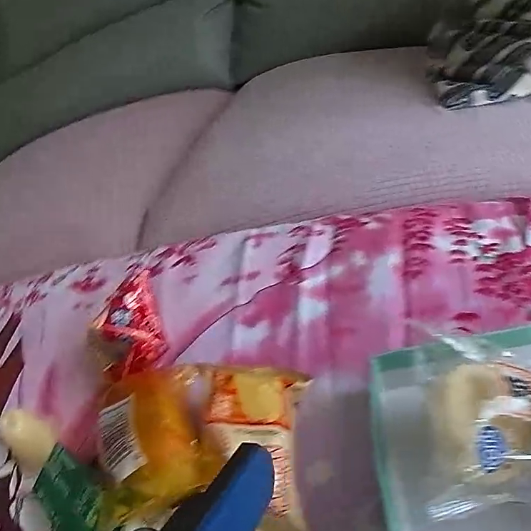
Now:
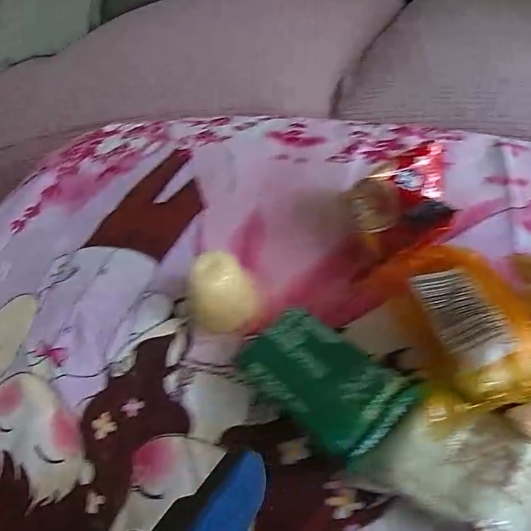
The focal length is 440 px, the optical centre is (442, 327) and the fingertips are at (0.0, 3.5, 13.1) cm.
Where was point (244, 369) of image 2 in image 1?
[37, 495]
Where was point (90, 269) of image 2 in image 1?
out of view
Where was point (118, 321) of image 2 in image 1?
out of view
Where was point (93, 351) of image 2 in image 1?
out of view
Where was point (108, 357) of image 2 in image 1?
out of view
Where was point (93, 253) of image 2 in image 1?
out of view
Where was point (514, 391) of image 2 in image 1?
[156, 497]
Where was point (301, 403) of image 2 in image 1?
[58, 517]
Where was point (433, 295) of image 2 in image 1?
[105, 425]
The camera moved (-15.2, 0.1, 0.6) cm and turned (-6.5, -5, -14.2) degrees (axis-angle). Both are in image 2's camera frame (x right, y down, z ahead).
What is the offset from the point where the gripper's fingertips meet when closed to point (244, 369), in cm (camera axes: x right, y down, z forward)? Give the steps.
In image 1: (37, 495)
Lens distortion: too large to triangulate
Depth by eye ≈ 18.3 cm
Right of the camera ≈ -8.9 cm
Down from the camera ≈ 1.9 cm
Offset = (right, down, depth) − fingertips = (-8.9, 1.9, 18.3) − (0.0, 3.5, 13.1) = (-8.9, -1.6, 5.2) cm
Between the fingers? no
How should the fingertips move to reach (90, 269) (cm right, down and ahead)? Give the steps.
In image 1: out of view, so can't triangulate
Depth by eye ≈ 21.0 cm
Right of the camera ≈ -22.2 cm
Down from the camera ≈ -3.6 cm
Offset = (right, down, depth) − fingertips = (-22.2, -3.6, 21.0) − (0.0, 3.5, 13.1) = (-22.2, -7.1, 7.9) cm
Between the fingers? no
